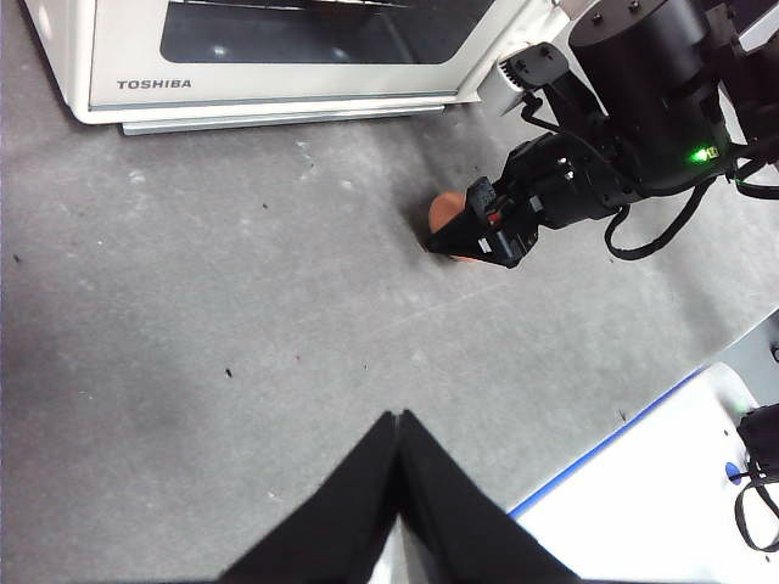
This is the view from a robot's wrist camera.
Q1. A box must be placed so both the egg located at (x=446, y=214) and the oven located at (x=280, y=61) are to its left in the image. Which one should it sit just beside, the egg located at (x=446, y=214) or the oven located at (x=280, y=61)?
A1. The egg

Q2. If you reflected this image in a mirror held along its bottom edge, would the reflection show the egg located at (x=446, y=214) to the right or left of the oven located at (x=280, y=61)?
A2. Right

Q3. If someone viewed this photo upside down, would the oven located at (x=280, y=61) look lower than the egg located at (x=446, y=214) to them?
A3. Yes

